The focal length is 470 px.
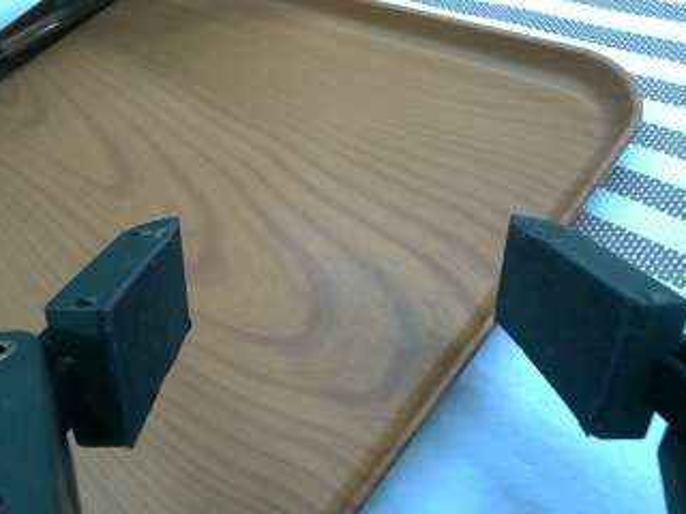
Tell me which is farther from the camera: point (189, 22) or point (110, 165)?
point (189, 22)

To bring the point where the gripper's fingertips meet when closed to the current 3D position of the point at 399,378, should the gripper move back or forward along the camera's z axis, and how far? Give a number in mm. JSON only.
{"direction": "forward", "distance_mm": 25}

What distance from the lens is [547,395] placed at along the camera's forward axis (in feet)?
0.426

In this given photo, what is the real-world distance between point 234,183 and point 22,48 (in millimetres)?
222

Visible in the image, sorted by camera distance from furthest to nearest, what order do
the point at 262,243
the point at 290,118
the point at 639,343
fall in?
1. the point at 290,118
2. the point at 262,243
3. the point at 639,343

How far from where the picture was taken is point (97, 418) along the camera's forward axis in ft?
0.241

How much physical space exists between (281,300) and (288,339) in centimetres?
1.5

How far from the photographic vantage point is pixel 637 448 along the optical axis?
0.119 metres

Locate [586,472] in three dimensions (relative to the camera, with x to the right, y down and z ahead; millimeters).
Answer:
(60, 53, 118)

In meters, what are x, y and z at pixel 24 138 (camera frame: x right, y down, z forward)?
(-0.180, -0.067, 0.250)

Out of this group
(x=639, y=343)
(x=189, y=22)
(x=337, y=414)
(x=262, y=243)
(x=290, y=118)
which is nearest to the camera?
(x=639, y=343)

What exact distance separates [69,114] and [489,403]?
258 mm

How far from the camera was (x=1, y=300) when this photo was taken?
0.188 meters

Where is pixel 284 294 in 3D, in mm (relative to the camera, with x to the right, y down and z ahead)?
(-21, 13, 160)

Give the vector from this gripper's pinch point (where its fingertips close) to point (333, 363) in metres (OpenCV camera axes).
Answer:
(-0.004, 0.026, 0.031)

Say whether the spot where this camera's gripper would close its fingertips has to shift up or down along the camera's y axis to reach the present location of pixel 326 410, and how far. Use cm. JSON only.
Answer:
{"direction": "down", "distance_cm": 3.9}

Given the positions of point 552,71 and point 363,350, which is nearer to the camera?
point 363,350

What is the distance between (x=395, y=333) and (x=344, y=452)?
1.51 inches

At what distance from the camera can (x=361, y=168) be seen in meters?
0.184

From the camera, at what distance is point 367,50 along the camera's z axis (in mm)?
223

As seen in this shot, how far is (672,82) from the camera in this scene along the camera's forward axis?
0.590 ft

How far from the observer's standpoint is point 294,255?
0.168m

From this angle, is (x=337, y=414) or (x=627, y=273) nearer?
(x=627, y=273)

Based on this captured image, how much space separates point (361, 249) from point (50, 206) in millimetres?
156

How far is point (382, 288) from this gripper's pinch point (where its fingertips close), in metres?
0.043

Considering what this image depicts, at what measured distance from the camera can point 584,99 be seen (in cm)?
17.8

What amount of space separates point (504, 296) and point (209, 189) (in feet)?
0.434
